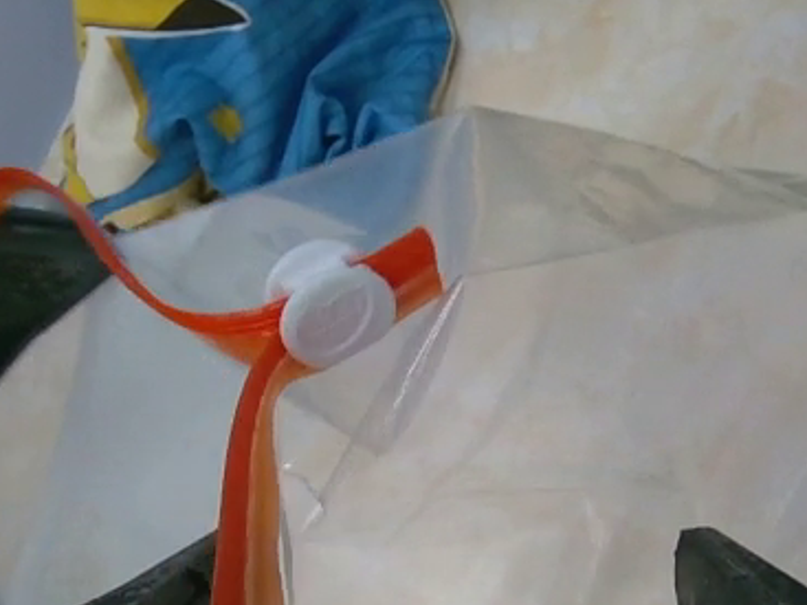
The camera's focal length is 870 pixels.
Prompt: How far apart are the jaw tips and the white slider? I need it in centimeters.
Response: Roughly 4.6 cm

